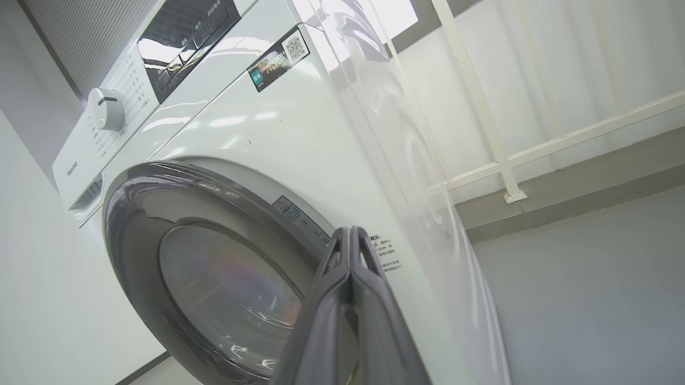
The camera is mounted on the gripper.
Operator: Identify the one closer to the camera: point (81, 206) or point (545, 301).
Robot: point (81, 206)
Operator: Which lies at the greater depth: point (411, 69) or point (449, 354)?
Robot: point (411, 69)
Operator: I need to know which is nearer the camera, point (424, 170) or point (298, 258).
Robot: point (298, 258)
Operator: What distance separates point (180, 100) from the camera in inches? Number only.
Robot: 12.0
